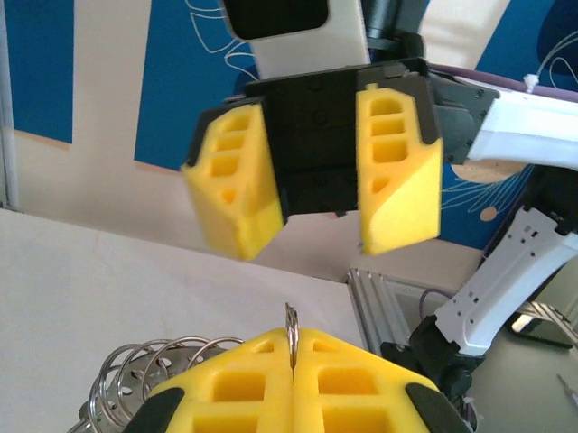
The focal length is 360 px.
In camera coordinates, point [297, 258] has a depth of 792 millimetres.
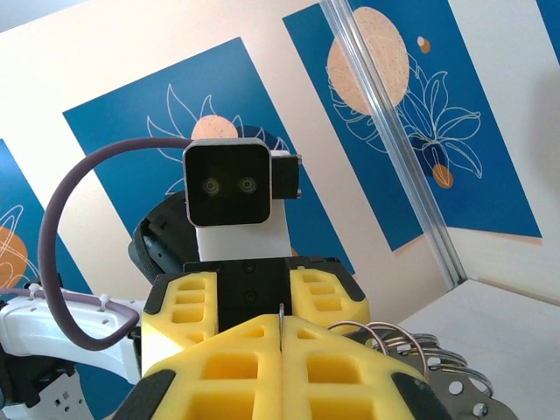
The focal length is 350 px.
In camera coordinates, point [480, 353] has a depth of 594 millimetres.
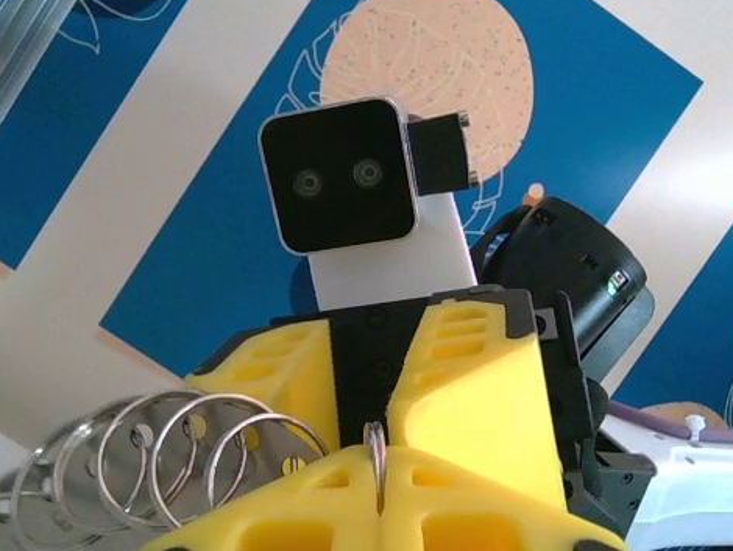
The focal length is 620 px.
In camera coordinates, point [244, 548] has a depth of 70 millimetres.
